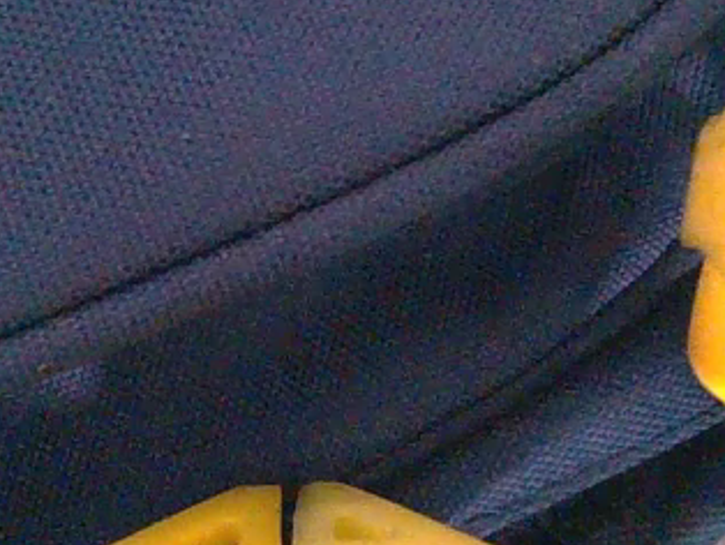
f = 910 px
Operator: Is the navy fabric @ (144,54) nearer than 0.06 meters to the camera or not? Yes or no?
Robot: No.
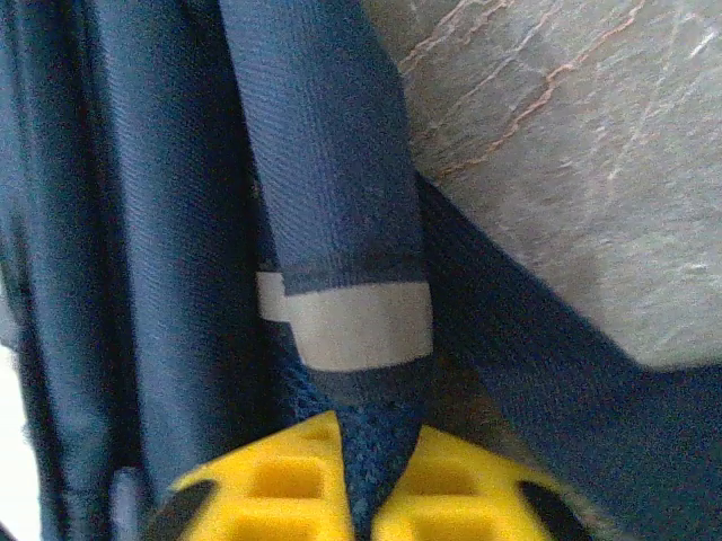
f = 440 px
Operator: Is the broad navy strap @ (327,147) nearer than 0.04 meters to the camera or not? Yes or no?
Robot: No.
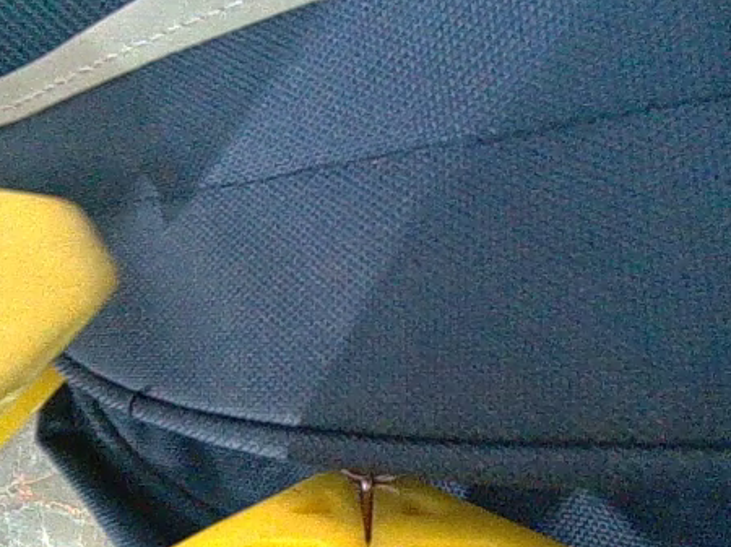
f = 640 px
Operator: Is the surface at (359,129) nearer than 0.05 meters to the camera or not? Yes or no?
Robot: No.
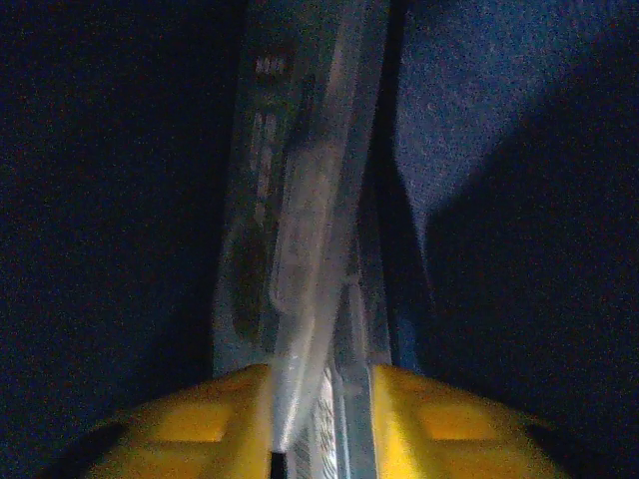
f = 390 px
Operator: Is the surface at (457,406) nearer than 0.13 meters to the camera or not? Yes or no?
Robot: Yes.
